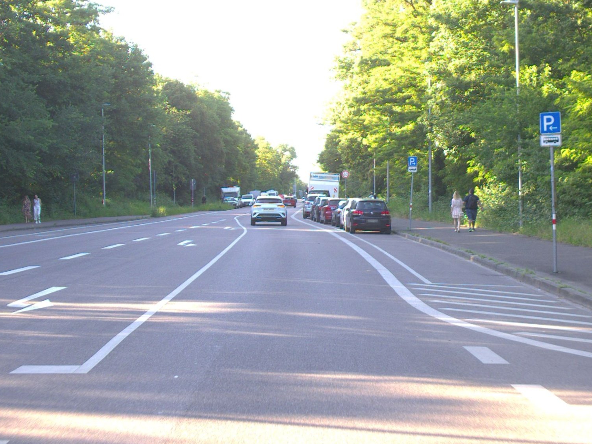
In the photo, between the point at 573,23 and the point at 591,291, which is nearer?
the point at 591,291

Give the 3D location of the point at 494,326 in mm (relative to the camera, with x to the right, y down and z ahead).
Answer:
(2429, 1275, 16507)

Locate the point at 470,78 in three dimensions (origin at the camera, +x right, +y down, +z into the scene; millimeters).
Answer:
(8265, -6755, 63584)

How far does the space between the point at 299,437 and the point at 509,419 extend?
1.68 m

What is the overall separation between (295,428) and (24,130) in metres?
67.0

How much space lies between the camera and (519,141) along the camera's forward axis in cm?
5022

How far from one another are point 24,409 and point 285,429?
1.95 m

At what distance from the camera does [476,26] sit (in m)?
63.9

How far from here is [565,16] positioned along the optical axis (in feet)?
182

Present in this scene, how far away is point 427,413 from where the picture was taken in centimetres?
964

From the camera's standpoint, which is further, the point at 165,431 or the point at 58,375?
the point at 58,375

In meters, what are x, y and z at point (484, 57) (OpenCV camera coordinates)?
(8.92, -7.73, 63.60)

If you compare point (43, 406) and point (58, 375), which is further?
point (58, 375)

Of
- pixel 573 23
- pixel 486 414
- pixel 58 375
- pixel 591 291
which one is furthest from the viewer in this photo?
pixel 573 23

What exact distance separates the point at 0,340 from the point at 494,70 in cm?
5097

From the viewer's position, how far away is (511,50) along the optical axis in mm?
55640

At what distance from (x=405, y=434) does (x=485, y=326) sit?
7.88 metres

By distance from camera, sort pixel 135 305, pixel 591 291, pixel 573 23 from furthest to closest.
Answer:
1. pixel 573 23
2. pixel 591 291
3. pixel 135 305

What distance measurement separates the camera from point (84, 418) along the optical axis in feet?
30.2

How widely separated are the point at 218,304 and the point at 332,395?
323 inches

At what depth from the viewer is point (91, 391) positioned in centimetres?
1045

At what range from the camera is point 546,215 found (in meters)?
49.3

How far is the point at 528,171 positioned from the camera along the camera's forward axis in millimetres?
50164
